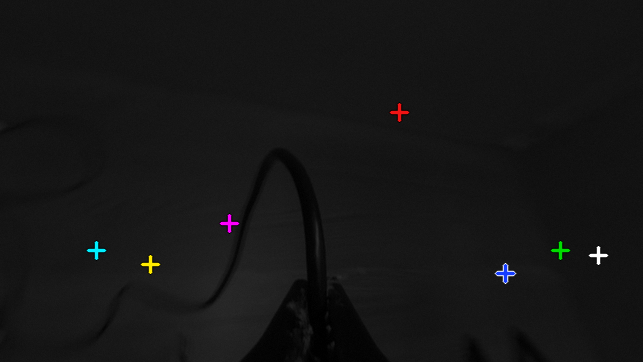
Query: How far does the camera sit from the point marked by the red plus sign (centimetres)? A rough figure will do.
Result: About 85 cm
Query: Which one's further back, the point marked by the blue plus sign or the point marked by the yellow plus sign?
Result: The point marked by the blue plus sign
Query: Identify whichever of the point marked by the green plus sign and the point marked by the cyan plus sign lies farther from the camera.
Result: The point marked by the green plus sign
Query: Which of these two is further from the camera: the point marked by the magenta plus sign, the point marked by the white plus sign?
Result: The point marked by the white plus sign
